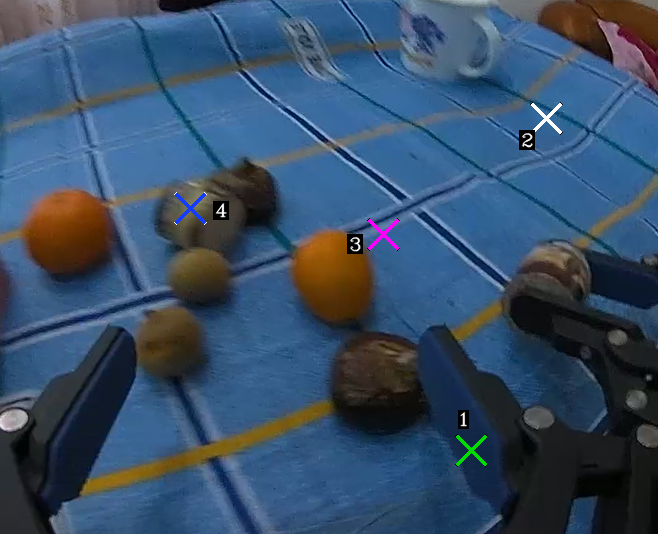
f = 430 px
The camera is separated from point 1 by 82 mm.
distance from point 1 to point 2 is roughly 364 mm
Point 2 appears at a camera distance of 348 mm.
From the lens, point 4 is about 187 mm away.
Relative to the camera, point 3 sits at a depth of 225 mm.
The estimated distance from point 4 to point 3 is 100 mm.
